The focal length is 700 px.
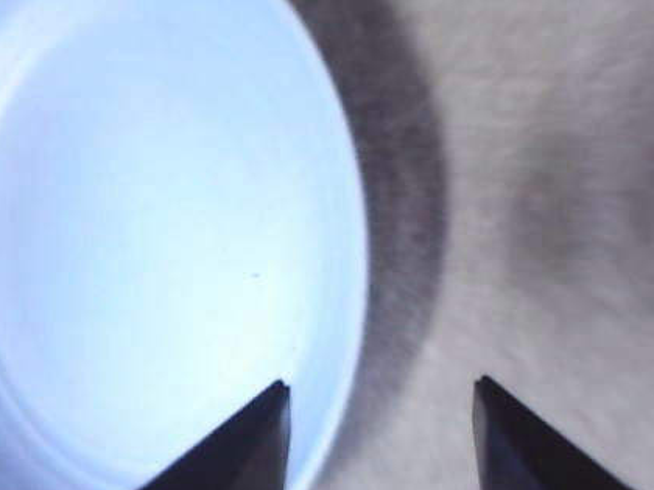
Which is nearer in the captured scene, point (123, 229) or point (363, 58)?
point (363, 58)

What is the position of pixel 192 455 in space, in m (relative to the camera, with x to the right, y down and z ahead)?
(-0.018, 0.028, 0.096)

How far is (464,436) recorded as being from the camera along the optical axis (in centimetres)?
17.5

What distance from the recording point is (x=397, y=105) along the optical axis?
18.2 cm

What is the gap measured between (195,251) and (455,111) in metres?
0.09

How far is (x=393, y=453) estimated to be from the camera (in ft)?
0.61

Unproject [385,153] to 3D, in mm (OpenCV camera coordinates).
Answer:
(15, -24, 184)

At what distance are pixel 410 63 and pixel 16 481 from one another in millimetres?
185

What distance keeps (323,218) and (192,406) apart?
7.4 centimetres

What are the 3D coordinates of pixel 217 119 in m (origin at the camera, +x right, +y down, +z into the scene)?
(-0.032, -0.037, 0.211)

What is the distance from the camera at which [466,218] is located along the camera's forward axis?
0.566ft

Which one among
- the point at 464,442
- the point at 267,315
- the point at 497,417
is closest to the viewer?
the point at 497,417

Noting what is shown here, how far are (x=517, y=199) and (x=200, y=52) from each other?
10.7cm

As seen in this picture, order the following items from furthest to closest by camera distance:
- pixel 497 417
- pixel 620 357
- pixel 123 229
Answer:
pixel 123 229, pixel 620 357, pixel 497 417

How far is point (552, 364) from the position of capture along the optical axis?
163 millimetres

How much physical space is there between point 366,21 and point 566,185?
69mm

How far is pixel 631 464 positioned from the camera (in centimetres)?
15.4

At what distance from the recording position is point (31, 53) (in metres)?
0.25

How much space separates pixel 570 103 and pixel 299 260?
8.4 centimetres

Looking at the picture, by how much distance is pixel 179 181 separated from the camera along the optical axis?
22.0 cm

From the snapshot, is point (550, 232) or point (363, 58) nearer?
point (550, 232)

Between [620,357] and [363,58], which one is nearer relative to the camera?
[620,357]

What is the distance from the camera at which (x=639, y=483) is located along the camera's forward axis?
153 mm
